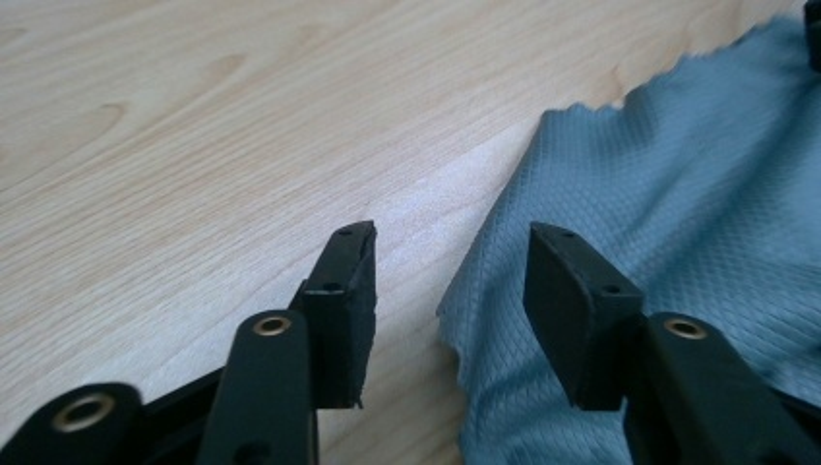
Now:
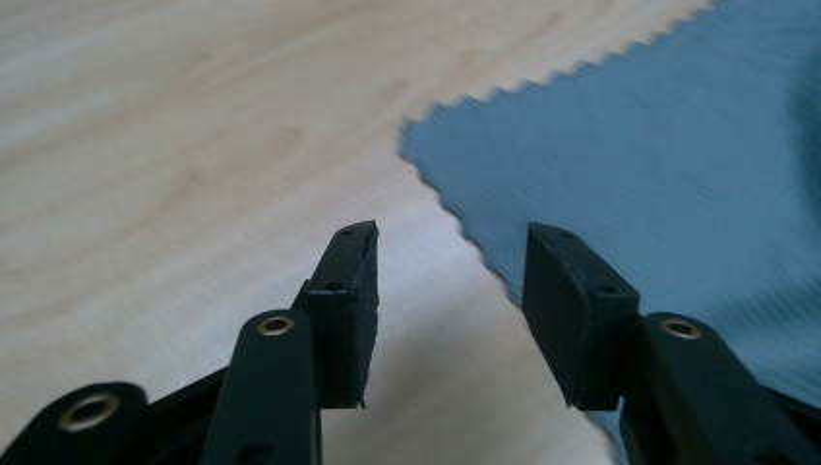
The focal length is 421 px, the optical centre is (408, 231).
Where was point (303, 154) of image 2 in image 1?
[126, 129]
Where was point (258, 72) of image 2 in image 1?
[82, 48]
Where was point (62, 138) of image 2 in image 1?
out of view
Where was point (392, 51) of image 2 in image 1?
[231, 26]
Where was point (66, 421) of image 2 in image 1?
on the gripper
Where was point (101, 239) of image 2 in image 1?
out of view
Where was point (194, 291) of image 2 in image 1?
out of view
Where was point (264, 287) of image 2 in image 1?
[69, 265]
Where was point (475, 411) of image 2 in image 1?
hidden
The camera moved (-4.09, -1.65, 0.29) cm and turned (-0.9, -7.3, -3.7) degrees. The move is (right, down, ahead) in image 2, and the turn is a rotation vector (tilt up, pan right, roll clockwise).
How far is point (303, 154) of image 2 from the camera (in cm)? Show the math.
Match in image 1: (126, 129)
Lens distortion: small
Without the rotation = (126, 129) rotated by (0.9, 7.3, 3.7) degrees = (204, 114)
Parallax in x = 204 - 303 = -99 px
Pixels from centre = 204 - 408 = -204 px
Depth = (focal length × move right - pixels from centre × move ahead) / parallax = (421 × (-4.09) - (-204) × 0.29) / (-99) = (-1721.89 - (-59.16)) / (-99) = -1662.73 / (-99) = 16.8 cm
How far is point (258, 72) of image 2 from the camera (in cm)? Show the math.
Match in image 1: (82, 48)
Lens distortion: small
Without the rotation = (82, 48) rotated by (0.9, 7.3, 3.7) degrees = (170, 38)
Parallax in x = 170 - 258 = -88 px
Pixels from centre = 170 - 408 = -238 px
Depth = (focal length × move right - pixels from centre × move ahead) / parallax = (421 × (-4.09) - (-238) × 0.29) / (-88) = (-1721.89 - (-69.02)) / (-88) = -1652.87 / (-88) = 18.8 cm
